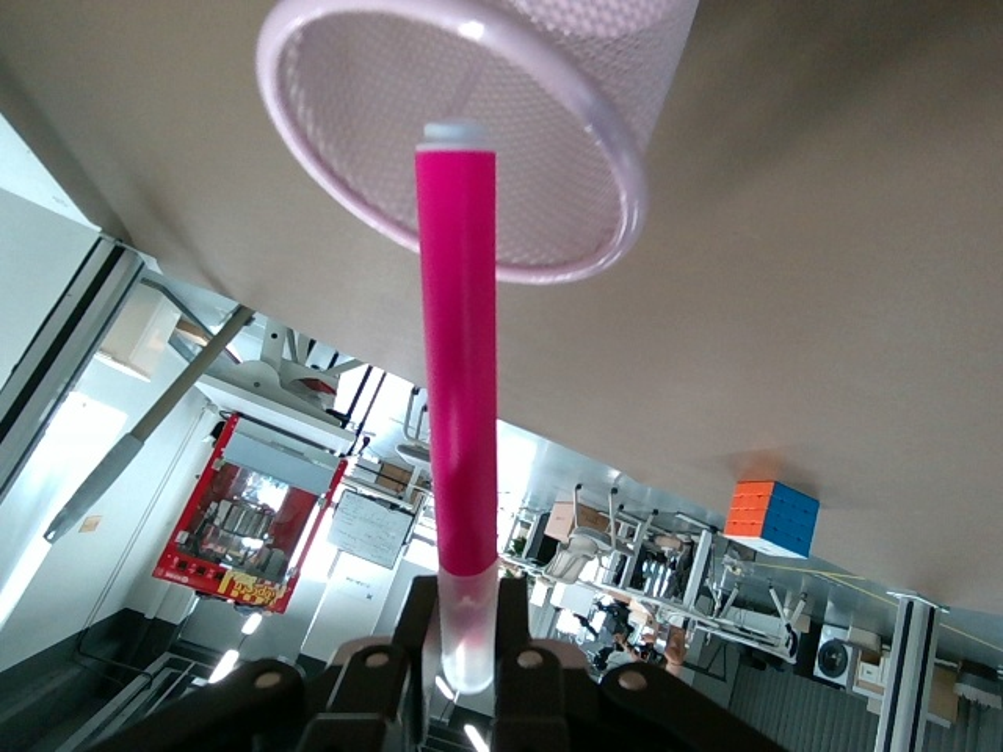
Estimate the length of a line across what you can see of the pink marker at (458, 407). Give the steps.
Physical span ≈ 1.4 cm
Endpoints: (431, 408), (497, 407)
Span in pixels = √((497 - 431)² + (408 - 407)²) = 66 px
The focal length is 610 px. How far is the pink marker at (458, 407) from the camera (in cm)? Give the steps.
Depth = focal length × physical span / span in pixels = 610 × 1.4 / 66 = 12.9 cm
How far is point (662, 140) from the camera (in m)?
0.233
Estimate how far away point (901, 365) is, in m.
0.320
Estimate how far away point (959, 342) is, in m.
0.284
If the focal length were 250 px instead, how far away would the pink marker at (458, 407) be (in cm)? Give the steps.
Depth = focal length × physical span / span in pixels = 250 × 1.4 / 66 = 5.3 cm
